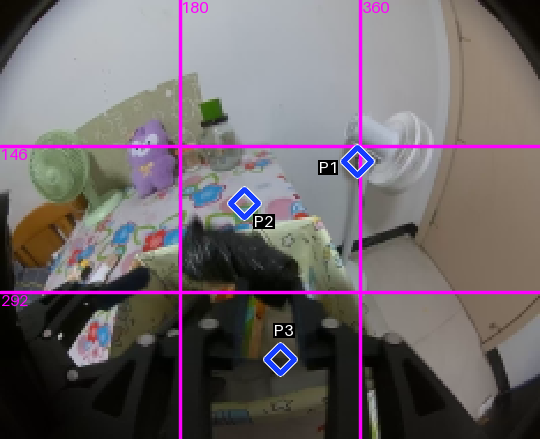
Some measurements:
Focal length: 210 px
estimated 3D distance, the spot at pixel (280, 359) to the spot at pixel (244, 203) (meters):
0.290
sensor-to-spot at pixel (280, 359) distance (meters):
0.174
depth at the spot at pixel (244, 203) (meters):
0.396
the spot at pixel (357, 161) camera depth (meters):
0.582
